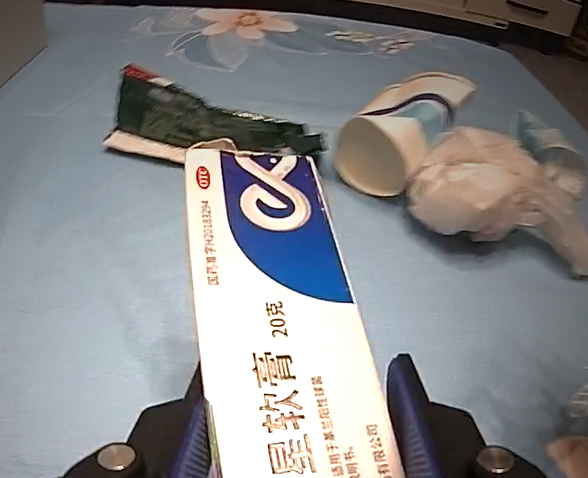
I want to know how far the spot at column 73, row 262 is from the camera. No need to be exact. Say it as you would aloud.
nine inches
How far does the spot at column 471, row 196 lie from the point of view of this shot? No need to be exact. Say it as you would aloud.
ten inches
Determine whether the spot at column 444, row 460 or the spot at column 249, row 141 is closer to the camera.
the spot at column 444, row 460
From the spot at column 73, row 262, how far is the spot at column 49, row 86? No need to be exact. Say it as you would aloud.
eight inches
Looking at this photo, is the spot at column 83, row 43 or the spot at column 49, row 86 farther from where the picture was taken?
the spot at column 83, row 43
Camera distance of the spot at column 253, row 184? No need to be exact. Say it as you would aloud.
six inches
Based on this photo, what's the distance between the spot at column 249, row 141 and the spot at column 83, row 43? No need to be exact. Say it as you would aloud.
eleven inches
